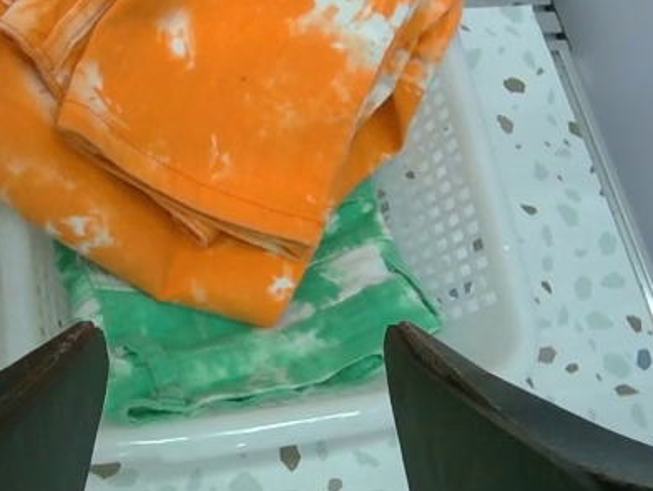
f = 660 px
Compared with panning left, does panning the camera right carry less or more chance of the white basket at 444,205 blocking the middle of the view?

more

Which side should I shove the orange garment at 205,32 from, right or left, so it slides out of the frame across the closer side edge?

right

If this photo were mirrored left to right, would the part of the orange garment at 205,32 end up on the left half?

no

